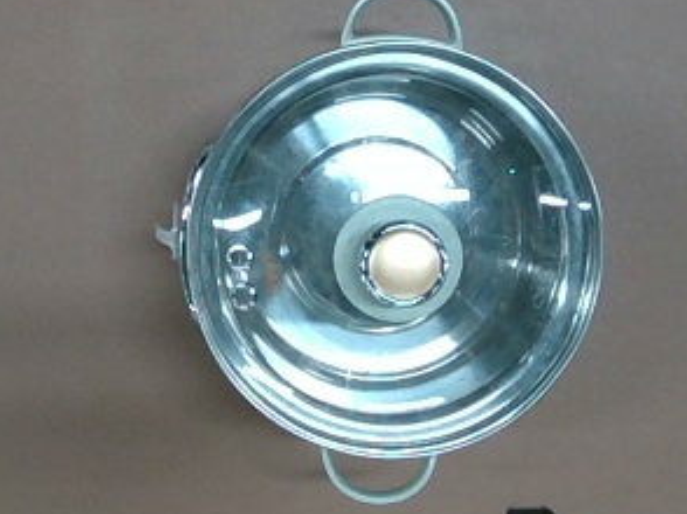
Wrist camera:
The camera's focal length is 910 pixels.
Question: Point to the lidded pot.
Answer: <393, 246>

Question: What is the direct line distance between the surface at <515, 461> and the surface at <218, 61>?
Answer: 0.361 m.

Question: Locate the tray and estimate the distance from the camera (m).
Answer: I can't tell, because I don't see any tray.

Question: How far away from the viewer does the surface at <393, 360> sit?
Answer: 0.608 m.

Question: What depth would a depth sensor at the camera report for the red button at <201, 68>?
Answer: I don't see any red button in this image.

